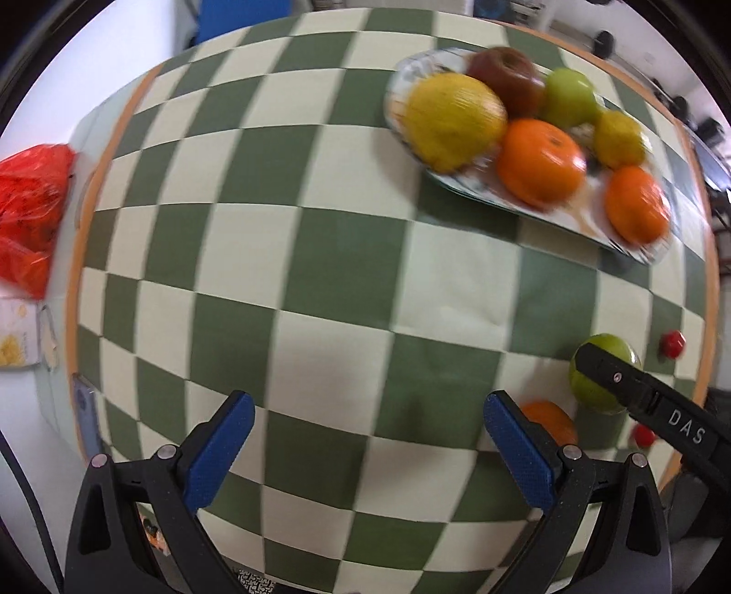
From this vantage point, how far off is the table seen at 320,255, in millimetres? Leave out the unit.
184
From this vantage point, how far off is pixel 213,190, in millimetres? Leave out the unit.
194
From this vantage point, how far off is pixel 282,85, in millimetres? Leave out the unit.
189
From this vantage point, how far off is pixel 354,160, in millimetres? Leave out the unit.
182
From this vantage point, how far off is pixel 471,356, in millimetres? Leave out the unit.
174
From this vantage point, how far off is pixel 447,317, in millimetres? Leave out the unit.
176
